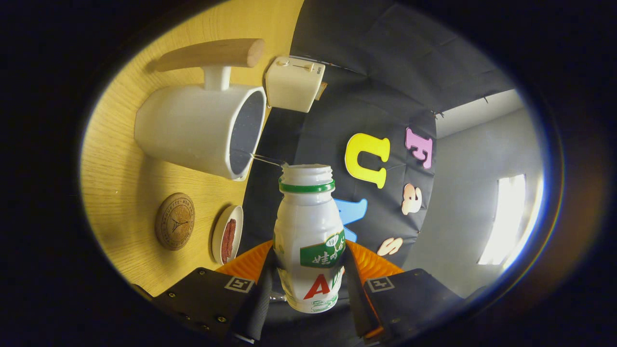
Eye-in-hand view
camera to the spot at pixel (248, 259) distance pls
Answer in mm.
98 millimeters
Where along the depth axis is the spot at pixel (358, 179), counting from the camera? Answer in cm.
90.4 centimeters
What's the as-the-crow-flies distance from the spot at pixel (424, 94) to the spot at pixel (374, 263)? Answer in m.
1.559 meters
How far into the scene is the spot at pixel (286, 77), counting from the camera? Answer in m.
0.411 meters
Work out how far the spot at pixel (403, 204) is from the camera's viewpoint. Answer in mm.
982 millimeters
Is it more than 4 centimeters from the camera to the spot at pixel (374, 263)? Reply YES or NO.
YES
